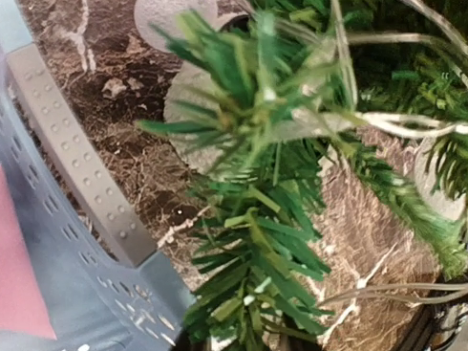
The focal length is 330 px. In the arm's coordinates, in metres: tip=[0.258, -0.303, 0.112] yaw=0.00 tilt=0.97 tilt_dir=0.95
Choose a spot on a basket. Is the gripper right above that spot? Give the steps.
Basket: pixel (116, 311)
Where the gripper would land: (130, 293)
Gap right in the picture ≈ -0.010 m
Gap up in the picture ≈ -0.010 m
Picture right, in the arm's axes = (cos(yaw), sin(yaw)) = (cos(0.00), sin(0.00)) = (1.000, 0.000)
Picture up, in the arm's axes = (-sin(yaw), cos(yaw)) = (0.000, 1.000)
Move = gap right × picture right + gap up × picture up = -0.010 × (1.000, 0.000) + (-0.010) × (0.000, 1.000) = (-0.010, -0.010) m
Goal = tip + move = (0.258, -0.303) + (-0.010, -0.010) = (0.248, -0.313) m
Distance to move = √((-0.010)² + (-0.010)²) = 0.014 m
Lined up (within 0.02 m)? 0.014 < 0.02, so yes
